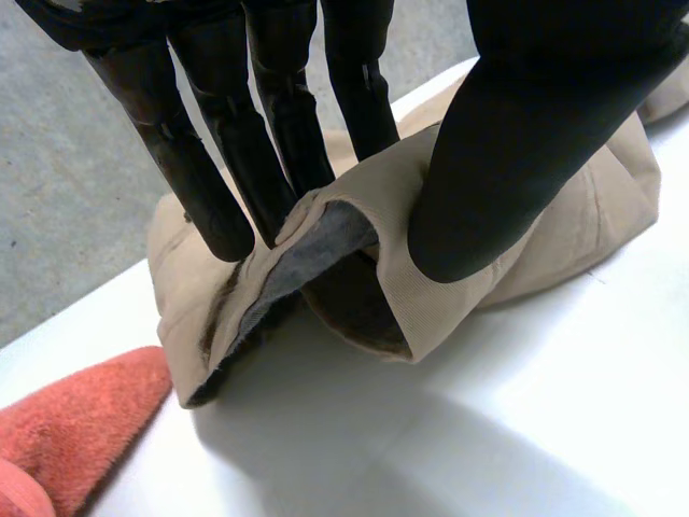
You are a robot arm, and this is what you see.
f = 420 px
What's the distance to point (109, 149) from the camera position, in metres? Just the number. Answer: 0.554
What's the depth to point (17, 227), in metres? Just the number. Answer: 0.508
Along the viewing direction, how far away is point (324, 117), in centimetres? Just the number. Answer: 74.3
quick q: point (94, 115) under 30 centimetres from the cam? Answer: nope
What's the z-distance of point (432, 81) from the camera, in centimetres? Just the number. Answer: 85.1
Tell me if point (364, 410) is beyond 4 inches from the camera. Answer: yep
